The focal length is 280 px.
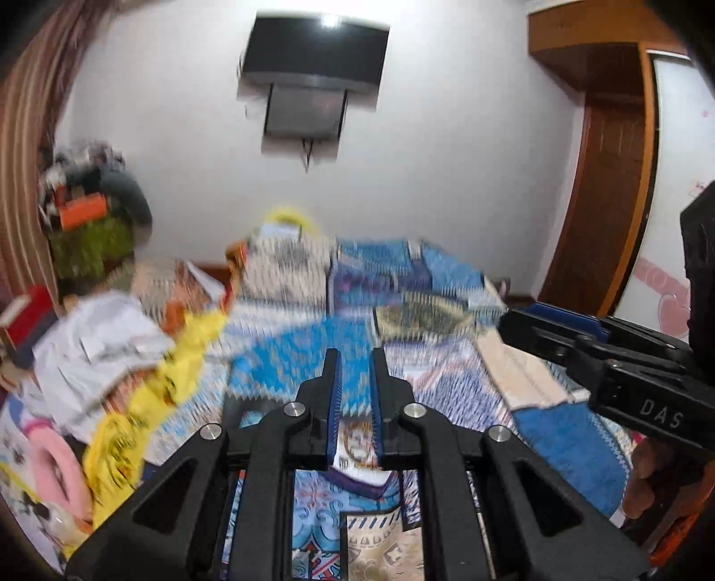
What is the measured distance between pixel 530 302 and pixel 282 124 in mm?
2367

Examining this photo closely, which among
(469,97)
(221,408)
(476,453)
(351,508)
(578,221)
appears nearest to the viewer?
(476,453)

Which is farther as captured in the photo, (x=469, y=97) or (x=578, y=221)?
(x=578, y=221)

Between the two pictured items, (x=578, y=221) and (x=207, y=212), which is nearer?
(x=207, y=212)

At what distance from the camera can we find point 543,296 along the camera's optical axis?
1997 millimetres

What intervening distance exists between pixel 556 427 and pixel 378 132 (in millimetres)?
1516

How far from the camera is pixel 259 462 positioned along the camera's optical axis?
0.060 metres

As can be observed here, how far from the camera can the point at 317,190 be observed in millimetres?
1445

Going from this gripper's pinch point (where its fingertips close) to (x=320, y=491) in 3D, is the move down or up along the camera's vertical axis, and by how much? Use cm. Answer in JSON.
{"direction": "down", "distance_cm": 17.6}

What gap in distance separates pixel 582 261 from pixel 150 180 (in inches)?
115.92

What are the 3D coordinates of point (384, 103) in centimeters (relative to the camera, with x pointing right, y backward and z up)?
(14.3, -127.1, 101.9)

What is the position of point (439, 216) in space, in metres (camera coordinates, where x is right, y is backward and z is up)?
(0.516, -1.655, 0.458)

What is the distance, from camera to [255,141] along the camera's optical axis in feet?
4.084

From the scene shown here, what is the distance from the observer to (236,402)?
0.306 meters

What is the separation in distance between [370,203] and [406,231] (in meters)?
0.300

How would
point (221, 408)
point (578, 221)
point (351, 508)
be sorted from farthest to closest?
point (578, 221) → point (221, 408) → point (351, 508)

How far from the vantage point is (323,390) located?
9.7 centimetres

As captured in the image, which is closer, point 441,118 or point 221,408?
point 221,408

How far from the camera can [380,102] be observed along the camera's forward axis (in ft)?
4.145

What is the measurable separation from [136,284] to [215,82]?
112.6cm

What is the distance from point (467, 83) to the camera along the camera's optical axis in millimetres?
1256

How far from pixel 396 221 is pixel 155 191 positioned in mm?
1485

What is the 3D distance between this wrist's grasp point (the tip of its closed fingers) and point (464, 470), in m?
0.083

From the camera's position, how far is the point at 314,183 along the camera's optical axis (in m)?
1.424

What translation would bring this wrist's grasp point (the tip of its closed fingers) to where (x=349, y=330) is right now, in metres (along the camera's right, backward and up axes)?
(-0.018, -0.401, -0.047)

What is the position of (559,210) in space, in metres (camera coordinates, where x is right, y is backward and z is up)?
(1.697, -1.797, 0.657)

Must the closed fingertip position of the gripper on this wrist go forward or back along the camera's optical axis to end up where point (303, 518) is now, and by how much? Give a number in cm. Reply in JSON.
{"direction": "forward", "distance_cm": 6.2}
